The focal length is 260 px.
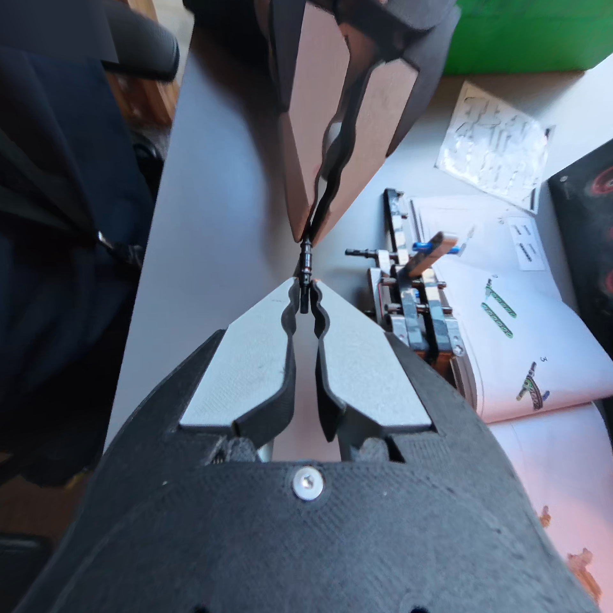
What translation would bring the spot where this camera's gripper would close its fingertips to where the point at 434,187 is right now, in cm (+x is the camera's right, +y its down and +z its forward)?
(11.8, -9.5, 8.4)

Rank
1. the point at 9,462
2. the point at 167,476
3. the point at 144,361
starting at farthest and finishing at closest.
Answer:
the point at 9,462 > the point at 144,361 > the point at 167,476

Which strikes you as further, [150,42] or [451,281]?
[150,42]

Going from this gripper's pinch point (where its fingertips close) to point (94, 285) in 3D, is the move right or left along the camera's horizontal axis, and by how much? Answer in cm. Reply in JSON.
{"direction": "left", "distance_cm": 17.6}

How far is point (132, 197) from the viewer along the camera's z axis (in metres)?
0.246

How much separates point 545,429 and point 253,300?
247mm

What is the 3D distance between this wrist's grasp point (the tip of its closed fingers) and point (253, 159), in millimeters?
128

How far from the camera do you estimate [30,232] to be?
16.4 cm

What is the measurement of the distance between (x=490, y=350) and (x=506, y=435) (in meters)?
0.069

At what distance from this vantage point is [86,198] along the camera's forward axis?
0.614 ft

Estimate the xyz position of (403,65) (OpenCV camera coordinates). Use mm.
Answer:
(49, -121, 130)

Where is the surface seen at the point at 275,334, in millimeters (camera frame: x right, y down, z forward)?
(-11, 10, 94)

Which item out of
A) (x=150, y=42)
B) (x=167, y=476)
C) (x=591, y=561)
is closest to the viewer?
(x=167, y=476)

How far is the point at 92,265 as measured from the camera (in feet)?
0.686

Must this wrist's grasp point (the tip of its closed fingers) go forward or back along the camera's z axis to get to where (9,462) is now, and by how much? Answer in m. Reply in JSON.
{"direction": "forward", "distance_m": 0.223}

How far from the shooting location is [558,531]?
190 millimetres

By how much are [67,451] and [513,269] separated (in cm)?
47.3

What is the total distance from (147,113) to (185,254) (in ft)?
3.861

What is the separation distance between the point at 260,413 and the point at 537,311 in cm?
24.9

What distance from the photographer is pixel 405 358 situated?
8.4 centimetres

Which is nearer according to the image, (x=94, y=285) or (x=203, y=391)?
(x=203, y=391)

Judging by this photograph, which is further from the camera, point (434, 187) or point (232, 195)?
point (434, 187)

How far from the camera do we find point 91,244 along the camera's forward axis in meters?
0.205

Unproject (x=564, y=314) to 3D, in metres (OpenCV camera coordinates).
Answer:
(0.217, 0.007, 0.217)

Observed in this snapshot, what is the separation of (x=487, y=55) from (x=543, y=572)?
0.381 meters

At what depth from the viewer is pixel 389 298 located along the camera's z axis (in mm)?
181

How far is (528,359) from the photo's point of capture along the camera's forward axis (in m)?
0.188
